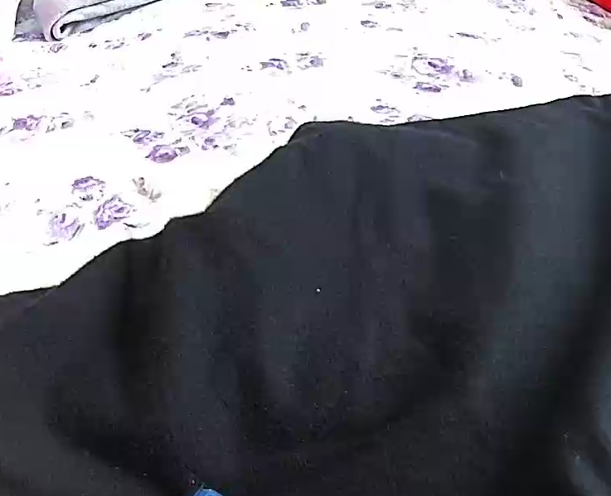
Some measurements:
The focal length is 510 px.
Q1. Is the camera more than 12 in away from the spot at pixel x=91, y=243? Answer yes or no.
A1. no

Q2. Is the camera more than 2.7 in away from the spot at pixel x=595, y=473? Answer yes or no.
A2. yes

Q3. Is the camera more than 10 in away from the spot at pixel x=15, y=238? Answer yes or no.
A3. no

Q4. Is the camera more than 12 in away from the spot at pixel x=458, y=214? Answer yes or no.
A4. no

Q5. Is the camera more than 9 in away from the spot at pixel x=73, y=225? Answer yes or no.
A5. no

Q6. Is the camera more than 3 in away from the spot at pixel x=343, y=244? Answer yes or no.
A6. yes

